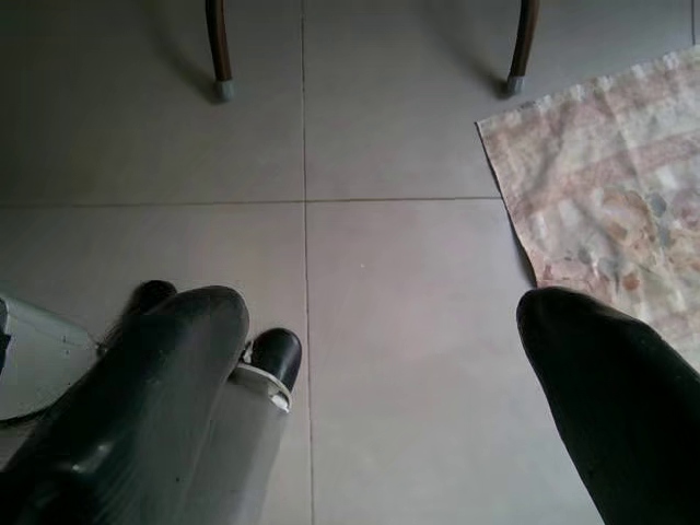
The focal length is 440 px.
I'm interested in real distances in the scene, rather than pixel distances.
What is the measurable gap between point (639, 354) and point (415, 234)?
579 mm

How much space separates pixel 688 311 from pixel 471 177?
0.380 m

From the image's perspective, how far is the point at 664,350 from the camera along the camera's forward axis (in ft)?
0.217

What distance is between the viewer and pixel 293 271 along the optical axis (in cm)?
63.3

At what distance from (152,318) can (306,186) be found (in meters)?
0.573

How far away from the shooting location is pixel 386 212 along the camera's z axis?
641 millimetres

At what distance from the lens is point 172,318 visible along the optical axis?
0.252 ft

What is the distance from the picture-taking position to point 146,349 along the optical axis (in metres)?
0.067

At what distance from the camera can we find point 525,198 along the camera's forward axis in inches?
25.65

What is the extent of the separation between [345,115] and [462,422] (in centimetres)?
47.6

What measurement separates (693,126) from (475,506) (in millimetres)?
656

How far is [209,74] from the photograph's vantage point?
25.12 inches

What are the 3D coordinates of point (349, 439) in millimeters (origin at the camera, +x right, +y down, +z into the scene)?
(0, 263, 625)

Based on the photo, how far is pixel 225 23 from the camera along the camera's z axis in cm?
63.9

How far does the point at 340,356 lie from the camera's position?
2.067ft

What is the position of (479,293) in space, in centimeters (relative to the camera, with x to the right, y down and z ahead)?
(19.0, 5.7, 64.2)

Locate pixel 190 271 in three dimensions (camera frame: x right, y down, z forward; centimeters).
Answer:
(-22.5, 2.5, 62.6)

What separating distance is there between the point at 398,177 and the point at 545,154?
22.4 cm
